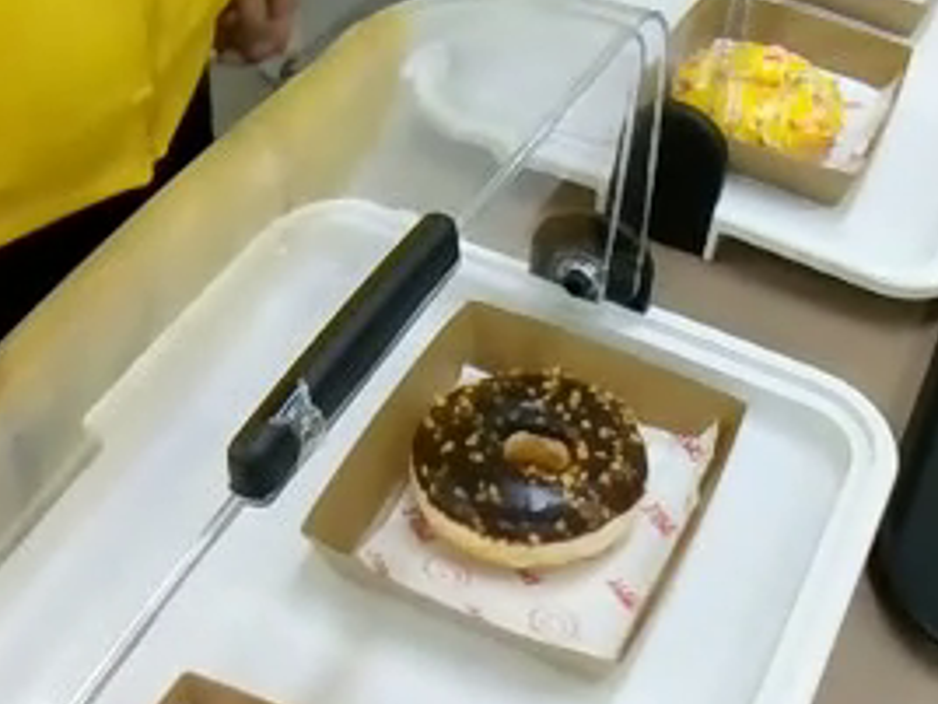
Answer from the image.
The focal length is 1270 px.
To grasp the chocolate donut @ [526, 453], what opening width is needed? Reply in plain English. I'd estimate 0.091m.
